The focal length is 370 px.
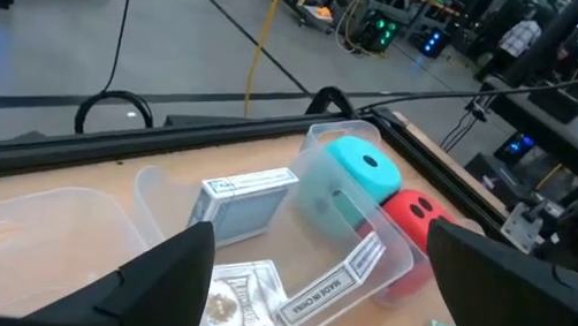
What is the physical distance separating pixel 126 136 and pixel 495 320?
333 mm

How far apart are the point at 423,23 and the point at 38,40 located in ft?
14.318

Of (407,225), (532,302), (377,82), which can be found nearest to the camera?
(532,302)

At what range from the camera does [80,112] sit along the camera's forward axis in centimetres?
136.4

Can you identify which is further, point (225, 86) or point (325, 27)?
point (325, 27)

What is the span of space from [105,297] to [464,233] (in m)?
0.082

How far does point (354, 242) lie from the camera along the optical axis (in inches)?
13.67

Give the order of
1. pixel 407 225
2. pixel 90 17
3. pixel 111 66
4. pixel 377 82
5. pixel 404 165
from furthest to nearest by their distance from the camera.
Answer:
pixel 377 82 > pixel 90 17 > pixel 111 66 > pixel 404 165 > pixel 407 225

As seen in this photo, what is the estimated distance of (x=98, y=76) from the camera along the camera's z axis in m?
1.866

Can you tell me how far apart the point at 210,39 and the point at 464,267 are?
3013mm

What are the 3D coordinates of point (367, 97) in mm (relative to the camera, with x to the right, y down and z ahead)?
(740, -615, 3521)

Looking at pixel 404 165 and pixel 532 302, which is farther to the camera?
pixel 404 165

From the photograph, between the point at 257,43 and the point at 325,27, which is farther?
the point at 325,27

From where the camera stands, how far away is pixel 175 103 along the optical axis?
2.021m

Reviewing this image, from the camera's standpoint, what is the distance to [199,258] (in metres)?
0.092

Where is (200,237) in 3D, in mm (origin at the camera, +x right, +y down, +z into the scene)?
(-22, 19, 94)

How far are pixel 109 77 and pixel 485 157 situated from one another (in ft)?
10.006

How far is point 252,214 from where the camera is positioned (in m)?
0.313

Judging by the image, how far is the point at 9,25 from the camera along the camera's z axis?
1.834 metres

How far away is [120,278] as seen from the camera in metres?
0.070

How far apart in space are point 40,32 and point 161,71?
2.048 ft

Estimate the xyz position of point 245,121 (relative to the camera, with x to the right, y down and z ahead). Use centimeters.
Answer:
(-5.3, -5.1, 46.3)

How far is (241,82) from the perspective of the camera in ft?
8.485
